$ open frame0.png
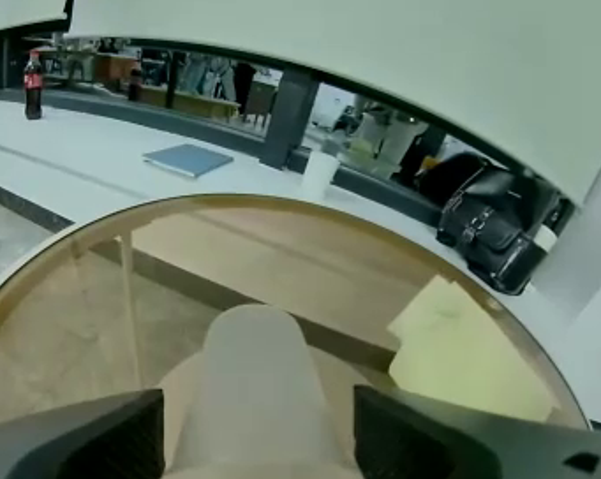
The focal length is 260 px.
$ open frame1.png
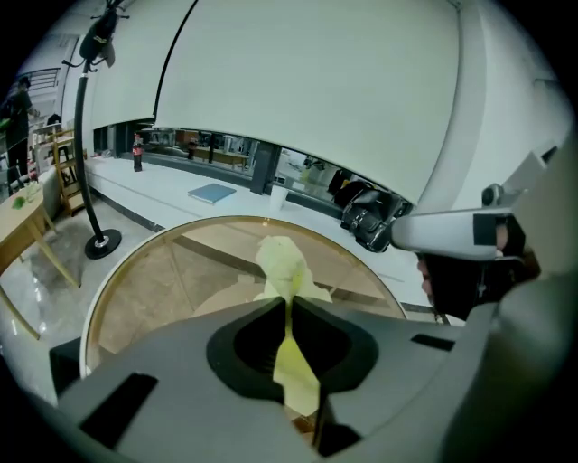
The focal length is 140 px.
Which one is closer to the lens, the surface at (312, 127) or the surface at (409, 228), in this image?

I'd say the surface at (409, 228).

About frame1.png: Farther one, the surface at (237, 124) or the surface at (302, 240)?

The surface at (237, 124), it's more distant.

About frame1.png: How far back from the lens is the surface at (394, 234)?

About 8.5 cm.

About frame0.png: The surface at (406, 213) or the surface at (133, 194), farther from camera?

The surface at (406, 213) sits farther back.

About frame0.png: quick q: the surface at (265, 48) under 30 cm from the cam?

nope

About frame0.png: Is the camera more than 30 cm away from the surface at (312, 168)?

yep

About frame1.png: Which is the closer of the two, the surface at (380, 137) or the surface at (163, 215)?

That would be the surface at (380, 137).

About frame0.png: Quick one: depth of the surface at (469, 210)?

Close to 65.4 cm.

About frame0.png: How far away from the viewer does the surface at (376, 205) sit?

Around 80.9 cm.

